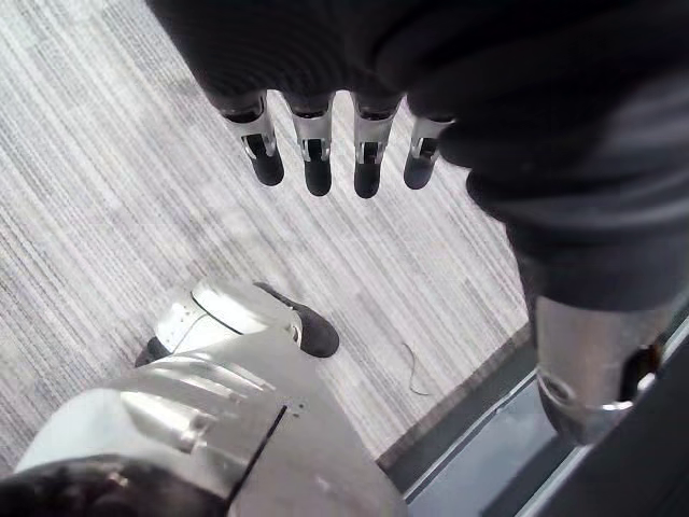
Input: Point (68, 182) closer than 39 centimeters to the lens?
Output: No.
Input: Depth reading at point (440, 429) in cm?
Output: About 55.4 centimeters.
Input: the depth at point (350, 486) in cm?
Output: About 12.5 centimeters.
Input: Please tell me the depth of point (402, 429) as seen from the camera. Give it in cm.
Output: About 58.6 centimeters.
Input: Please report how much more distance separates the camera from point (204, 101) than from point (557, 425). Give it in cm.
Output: About 46.1 centimeters.
